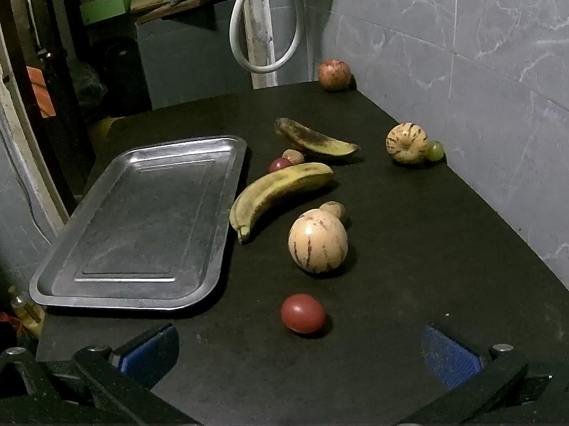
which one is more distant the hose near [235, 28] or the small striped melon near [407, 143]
The hose

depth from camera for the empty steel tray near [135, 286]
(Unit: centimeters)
31.1 cm

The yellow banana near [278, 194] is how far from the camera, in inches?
14.2 in

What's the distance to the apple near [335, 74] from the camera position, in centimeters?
61.4 cm

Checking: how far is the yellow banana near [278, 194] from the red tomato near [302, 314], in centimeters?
14.6 cm

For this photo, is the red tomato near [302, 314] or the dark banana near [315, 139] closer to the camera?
The red tomato

